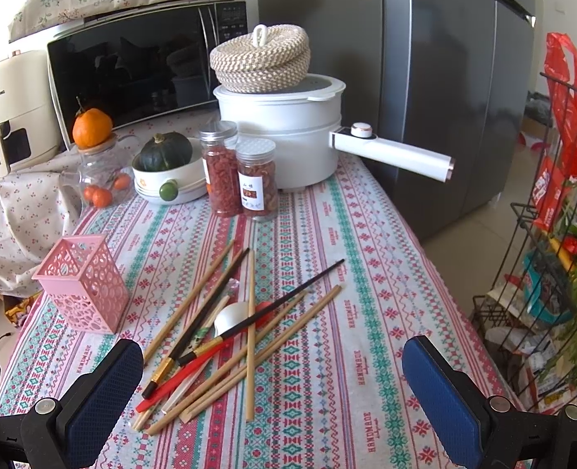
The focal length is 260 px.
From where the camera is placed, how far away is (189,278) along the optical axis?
15.19 inches

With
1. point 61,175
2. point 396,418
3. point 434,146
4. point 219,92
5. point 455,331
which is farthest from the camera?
point 434,146

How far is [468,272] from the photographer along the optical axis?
0.831 meters

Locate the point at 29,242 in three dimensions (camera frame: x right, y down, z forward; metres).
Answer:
(-0.624, 0.013, 0.537)

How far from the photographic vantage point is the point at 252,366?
271mm

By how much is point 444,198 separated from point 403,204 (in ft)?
0.720

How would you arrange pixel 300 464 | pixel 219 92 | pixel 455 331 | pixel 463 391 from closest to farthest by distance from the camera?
1. pixel 463 391
2. pixel 300 464
3. pixel 455 331
4. pixel 219 92

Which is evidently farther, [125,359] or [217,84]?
[217,84]

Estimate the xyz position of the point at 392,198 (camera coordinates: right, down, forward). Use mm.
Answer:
(242, -85, 673)

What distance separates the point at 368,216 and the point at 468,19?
59.0cm

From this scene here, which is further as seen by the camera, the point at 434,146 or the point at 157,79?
the point at 434,146

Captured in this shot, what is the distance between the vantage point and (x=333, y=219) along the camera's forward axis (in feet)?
1.594

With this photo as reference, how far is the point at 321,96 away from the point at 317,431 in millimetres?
434

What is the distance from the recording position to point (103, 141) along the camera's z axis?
479 mm

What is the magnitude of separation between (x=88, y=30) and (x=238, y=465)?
28.96 inches

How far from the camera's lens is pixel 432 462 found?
0.184 meters

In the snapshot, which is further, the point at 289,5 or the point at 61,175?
the point at 289,5

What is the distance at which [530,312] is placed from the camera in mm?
283

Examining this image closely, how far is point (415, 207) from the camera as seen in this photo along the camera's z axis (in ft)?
2.473

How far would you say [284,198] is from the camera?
0.534 metres

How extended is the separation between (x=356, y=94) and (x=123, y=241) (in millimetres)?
578

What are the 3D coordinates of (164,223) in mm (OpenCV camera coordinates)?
(-210, -19, 484)

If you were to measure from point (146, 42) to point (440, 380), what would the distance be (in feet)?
2.310
